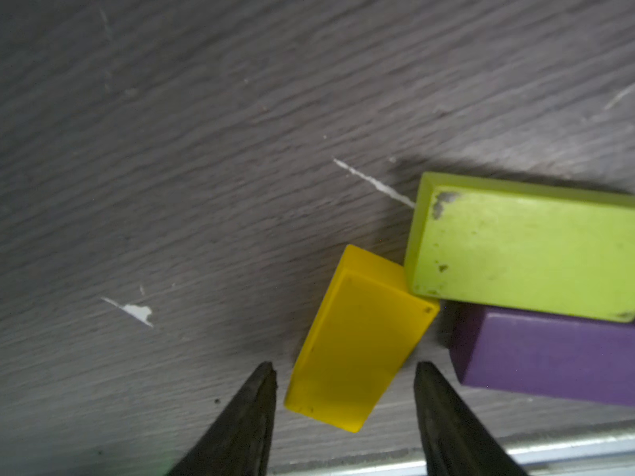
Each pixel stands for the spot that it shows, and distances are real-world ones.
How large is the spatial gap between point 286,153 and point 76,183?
2.77 inches

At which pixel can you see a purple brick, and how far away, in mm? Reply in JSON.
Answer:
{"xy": [574, 358], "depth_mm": 71}

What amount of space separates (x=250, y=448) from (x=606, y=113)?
0.416 ft

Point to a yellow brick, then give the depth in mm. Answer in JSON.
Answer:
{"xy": [354, 342], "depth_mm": 82}

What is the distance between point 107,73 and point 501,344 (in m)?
0.131

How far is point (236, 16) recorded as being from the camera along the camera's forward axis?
0.214 feet

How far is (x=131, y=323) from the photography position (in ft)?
0.375

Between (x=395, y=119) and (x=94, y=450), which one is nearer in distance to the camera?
(x=395, y=119)

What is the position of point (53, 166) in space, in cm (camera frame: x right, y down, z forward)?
(-8.2, -2.1, 9.1)

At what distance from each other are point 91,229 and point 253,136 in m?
0.067

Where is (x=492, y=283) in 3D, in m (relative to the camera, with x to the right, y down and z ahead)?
(0.046, 0.011, 0.066)

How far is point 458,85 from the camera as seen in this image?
63mm

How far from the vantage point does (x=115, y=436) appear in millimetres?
150

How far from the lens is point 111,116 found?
81mm

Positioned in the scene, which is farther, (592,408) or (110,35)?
(592,408)

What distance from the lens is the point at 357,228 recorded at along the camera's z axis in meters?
0.082

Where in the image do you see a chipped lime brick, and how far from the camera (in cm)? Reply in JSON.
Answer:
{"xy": [538, 247], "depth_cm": 6.1}

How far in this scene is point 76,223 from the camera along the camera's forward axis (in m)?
0.098

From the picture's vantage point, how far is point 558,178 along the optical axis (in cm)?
6.7

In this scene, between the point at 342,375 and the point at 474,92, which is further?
the point at 342,375
